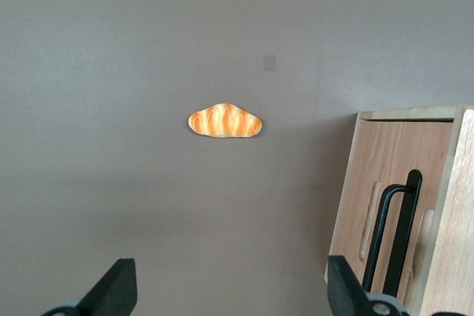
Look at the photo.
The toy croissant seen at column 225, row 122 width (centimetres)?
6.2 centimetres.
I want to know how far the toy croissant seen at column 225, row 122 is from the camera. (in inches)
23.3 inches.
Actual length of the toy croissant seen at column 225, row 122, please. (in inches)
5.3 inches.
